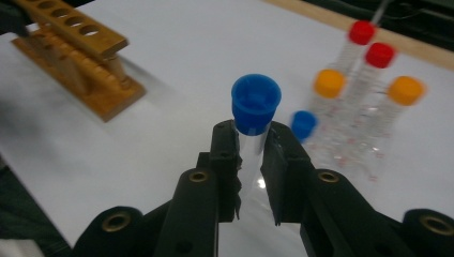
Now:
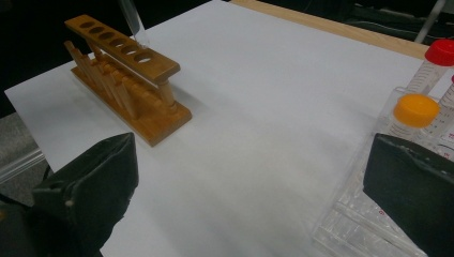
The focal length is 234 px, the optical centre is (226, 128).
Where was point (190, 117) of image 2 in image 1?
[143, 92]
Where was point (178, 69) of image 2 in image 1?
[126, 43]
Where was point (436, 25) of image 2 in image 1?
[392, 4]
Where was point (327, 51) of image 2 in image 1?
[281, 28]
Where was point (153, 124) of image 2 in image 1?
[105, 100]
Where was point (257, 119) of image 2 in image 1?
[210, 94]
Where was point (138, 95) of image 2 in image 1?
[89, 70]
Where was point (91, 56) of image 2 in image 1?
[32, 27]
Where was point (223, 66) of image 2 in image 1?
[179, 41]
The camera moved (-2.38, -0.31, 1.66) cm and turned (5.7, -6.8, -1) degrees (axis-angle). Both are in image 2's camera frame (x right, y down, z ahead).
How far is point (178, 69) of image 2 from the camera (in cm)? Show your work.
Same point in image 1: (126, 43)
Lens distortion: small
Without the rotation = (126, 43) rotated by (-5.7, 6.8, 1) degrees = (161, 70)
Shift in x = 161 − 178 = -17 px
Pixels from centre = 161 − 226 = -65 px
Depth = (focal length × move right − pixels from centre × move ahead) ÷ shift = (234 × (-2.38) − (-65) × 1.66) ÷ (-17) = (-556.92 − (-107.9)) ÷ (-17) = -449.02 ÷ (-17) = 26.4 cm
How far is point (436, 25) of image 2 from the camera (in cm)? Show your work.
Same point in image 1: (392, 4)
Lens distortion: small
Without the rotation = (392, 4) rotated by (-5.7, 6.8, 1) degrees = (430, 25)
Shift in x = 430 − 436 = -6 px, too small to triangulate
Depth ≈ 159.9 cm
